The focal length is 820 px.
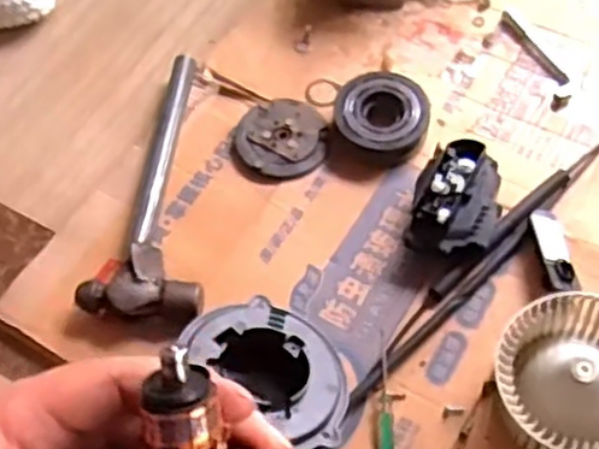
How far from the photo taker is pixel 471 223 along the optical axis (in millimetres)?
807

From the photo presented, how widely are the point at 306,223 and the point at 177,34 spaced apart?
34.3cm

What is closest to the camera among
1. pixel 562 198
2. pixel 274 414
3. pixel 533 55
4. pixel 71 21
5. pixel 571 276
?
pixel 274 414

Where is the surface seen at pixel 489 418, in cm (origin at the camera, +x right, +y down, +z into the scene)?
(17.4, 17.7, 74.7)

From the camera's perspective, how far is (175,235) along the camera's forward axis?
0.88m

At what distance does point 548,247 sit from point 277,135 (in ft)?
1.05

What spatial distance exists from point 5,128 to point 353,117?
0.43 metres

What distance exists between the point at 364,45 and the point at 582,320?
0.44 m

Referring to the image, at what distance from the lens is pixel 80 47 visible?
41.73 inches

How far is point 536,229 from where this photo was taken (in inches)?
31.99

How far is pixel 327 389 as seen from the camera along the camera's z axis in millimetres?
732

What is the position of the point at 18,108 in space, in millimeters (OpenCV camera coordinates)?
(-344, -142, 1017)

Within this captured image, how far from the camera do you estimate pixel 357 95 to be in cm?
91.5

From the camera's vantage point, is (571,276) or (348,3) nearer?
(571,276)

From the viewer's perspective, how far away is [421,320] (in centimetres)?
79.5

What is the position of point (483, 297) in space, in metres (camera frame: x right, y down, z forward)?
(0.182, 0.073, 0.808)

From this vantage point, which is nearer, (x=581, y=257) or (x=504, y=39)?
(x=581, y=257)

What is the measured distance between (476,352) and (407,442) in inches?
4.31

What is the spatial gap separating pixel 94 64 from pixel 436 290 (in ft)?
1.74

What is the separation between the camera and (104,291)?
2.637ft

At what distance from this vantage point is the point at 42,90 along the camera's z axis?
1029 mm

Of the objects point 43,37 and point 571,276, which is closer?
point 571,276

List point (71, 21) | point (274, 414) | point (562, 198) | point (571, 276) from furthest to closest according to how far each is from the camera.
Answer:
point (71, 21) → point (562, 198) → point (571, 276) → point (274, 414)
